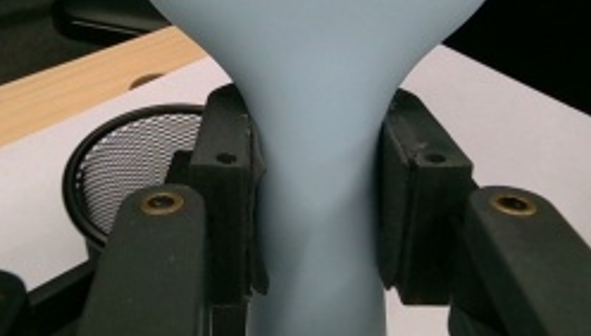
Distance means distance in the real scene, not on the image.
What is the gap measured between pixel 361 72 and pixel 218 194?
0.028 m

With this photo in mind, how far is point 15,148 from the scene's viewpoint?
1.130ft

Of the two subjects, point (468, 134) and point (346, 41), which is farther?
point (468, 134)

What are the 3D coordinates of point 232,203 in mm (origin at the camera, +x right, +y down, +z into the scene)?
(-9, 5, 76)

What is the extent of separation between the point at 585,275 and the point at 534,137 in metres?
0.403

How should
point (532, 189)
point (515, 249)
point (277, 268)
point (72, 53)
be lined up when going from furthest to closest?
point (72, 53), point (532, 189), point (277, 268), point (515, 249)

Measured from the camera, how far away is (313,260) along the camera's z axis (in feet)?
0.293

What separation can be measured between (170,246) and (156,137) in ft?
0.623

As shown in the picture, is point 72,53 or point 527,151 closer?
point 527,151

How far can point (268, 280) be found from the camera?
0.091 meters

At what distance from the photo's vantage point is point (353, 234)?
9.2 centimetres

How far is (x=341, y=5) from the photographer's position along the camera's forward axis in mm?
72

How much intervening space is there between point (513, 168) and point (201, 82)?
0.833 feet

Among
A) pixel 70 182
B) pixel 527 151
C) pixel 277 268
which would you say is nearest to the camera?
pixel 277 268

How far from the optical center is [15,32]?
159.2cm

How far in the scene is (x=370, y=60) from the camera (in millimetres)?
78

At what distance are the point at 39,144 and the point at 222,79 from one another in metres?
0.152

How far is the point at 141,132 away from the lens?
0.240m

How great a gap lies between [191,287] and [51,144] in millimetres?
335

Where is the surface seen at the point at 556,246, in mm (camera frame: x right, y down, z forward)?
(33, 10, 67)

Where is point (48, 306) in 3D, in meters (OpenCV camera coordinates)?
(-0.032, 0.018, 0.067)

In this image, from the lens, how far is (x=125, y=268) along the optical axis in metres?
0.060

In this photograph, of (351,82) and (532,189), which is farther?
(532,189)
